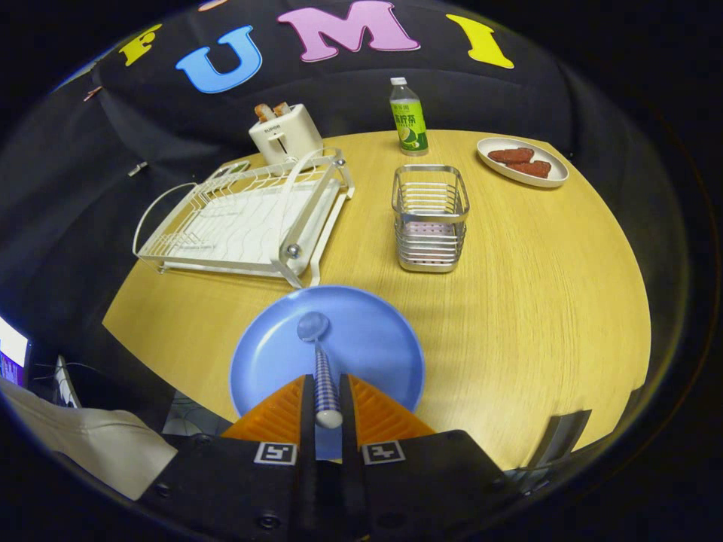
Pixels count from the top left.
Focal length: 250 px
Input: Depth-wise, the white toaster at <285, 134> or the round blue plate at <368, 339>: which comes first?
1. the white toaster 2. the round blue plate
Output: 2
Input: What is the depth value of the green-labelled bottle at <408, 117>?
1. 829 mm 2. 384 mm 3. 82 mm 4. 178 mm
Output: 2
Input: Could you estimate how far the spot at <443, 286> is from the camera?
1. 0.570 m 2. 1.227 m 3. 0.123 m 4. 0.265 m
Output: 4
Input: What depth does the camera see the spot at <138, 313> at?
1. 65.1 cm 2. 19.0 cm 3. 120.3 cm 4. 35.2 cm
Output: 4
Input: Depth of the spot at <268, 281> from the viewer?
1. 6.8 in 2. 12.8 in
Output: 2
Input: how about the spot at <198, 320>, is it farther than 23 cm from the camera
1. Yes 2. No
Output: 1
